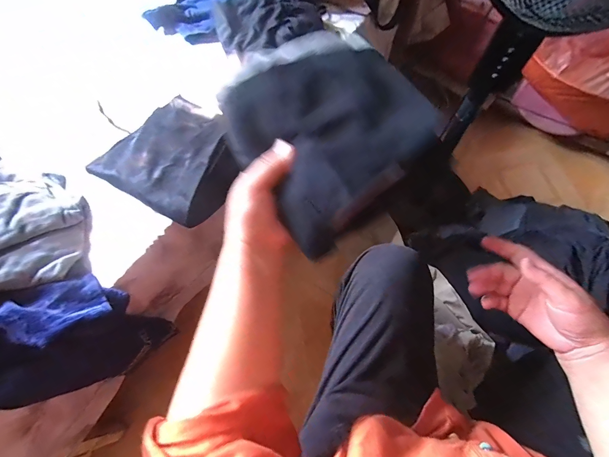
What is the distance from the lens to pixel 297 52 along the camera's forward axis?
13.20 inches

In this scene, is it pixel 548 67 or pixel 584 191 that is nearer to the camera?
pixel 548 67

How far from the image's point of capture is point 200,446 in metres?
0.261

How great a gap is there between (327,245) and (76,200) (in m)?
0.498

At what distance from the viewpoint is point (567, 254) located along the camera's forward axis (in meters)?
0.792

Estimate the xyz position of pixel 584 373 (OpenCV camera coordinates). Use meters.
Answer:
(0.321, 0.167, 0.350)

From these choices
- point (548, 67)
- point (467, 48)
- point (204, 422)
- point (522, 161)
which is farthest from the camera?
point (522, 161)

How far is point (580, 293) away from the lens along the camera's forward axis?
0.348 meters

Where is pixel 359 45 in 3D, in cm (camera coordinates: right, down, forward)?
(6.8, -22.8, 37.9)

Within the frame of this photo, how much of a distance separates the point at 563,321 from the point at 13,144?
960 mm

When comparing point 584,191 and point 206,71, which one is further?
point 584,191

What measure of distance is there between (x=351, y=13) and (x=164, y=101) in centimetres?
50.2

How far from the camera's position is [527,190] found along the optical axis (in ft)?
3.599

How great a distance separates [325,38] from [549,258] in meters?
0.830

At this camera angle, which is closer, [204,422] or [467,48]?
[204,422]

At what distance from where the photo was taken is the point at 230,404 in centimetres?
27.3

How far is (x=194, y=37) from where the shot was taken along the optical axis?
719mm

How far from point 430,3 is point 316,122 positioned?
0.908m

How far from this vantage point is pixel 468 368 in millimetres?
736

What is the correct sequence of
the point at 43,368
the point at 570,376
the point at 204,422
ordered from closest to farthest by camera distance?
the point at 204,422 < the point at 570,376 < the point at 43,368

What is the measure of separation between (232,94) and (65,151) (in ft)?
1.691

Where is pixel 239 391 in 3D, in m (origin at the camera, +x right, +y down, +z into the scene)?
(-0.061, 0.152, 0.286)

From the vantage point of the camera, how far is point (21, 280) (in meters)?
0.450
